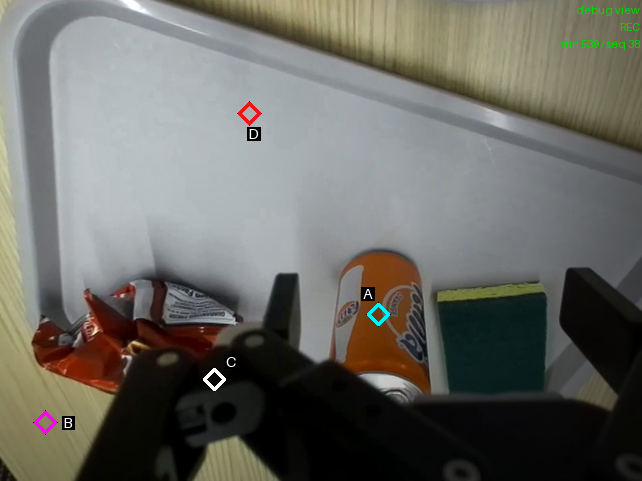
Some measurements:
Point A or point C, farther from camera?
point A
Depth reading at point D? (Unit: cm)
approximately 27.7 cm
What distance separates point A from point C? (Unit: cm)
approximately 16.6 cm
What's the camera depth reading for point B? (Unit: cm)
approximately 46.3 cm
